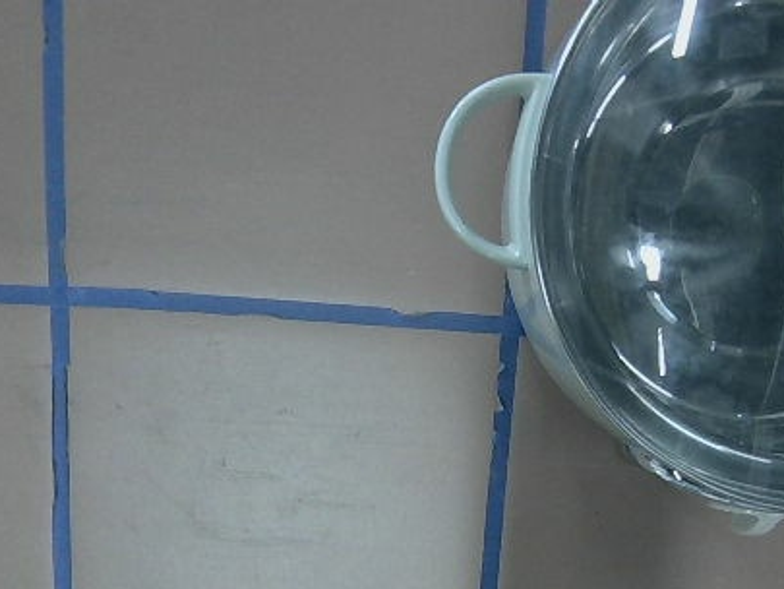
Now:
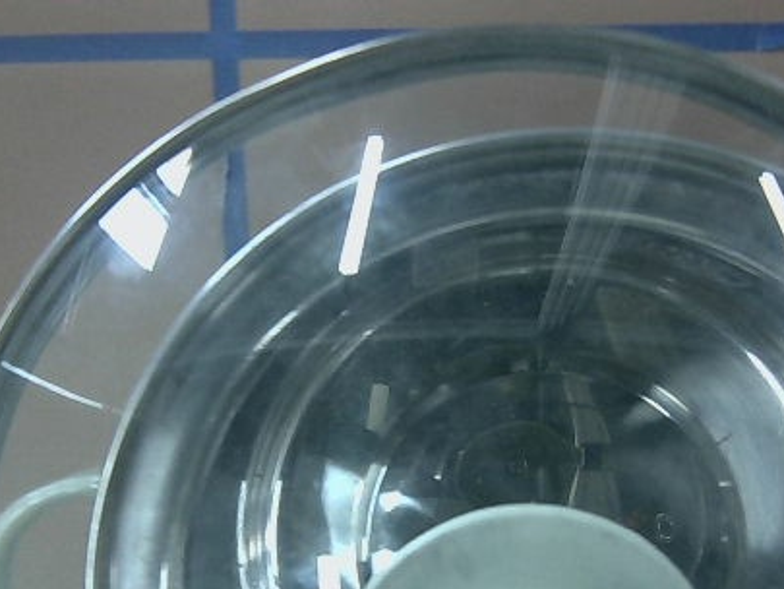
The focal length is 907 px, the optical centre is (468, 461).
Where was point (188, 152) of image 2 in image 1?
out of view
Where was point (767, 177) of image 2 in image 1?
out of view
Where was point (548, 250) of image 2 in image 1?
out of view
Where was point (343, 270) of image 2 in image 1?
out of view
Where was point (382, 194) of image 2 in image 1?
out of view
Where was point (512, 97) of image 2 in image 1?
out of view
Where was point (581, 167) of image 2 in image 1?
out of view
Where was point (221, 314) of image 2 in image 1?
out of view
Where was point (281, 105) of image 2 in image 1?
out of view
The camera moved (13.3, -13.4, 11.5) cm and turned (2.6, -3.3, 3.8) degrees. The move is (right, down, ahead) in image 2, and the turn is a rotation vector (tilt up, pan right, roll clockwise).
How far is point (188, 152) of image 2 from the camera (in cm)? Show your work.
Same point in image 1: out of view, so can't triangulate
Estimated depth ≈ 18.2 cm
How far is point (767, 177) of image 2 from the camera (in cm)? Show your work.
Same point in image 1: out of view, so can't triangulate
Estimated depth ≈ 18.8 cm
